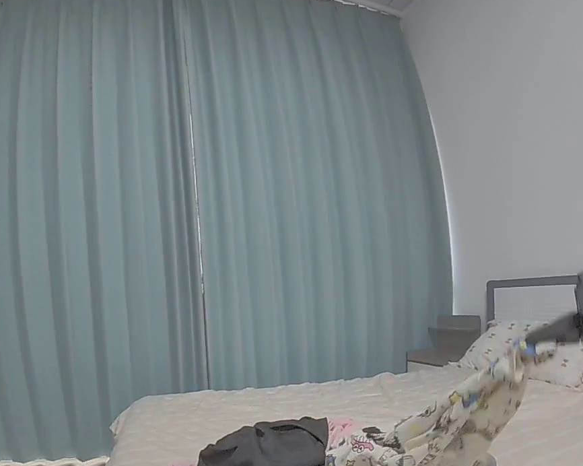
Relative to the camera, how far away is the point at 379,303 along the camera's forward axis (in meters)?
2.118

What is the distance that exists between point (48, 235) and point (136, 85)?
37.47 inches

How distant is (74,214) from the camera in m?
1.532

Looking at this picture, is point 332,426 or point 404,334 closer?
point 332,426

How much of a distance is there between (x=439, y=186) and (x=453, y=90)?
633 mm

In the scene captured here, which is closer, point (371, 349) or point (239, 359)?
point (239, 359)

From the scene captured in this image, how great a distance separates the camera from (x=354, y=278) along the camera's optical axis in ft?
6.797

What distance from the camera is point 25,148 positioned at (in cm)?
149.7

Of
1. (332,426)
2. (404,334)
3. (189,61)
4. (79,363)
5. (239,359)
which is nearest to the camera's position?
(332,426)

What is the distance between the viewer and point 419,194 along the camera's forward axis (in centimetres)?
238.6

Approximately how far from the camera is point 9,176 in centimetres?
143.5

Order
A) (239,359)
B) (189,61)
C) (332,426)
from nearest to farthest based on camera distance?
1. (332,426)
2. (239,359)
3. (189,61)

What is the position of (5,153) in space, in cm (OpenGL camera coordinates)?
(-141.2, 52.0, -144.6)

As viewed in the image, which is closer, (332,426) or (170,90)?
(332,426)

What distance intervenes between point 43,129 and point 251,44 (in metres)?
1.318

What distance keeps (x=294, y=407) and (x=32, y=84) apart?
2081mm

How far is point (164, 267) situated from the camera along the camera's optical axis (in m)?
1.645

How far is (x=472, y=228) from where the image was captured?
2.229m

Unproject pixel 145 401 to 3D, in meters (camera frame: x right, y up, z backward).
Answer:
(-0.567, -0.665, -1.198)

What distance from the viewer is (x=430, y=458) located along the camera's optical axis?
1.631 ft

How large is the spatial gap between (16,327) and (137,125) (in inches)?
48.55

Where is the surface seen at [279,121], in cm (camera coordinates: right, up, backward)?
(-4.8, 64.3, -209.0)

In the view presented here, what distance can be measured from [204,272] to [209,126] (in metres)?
0.798
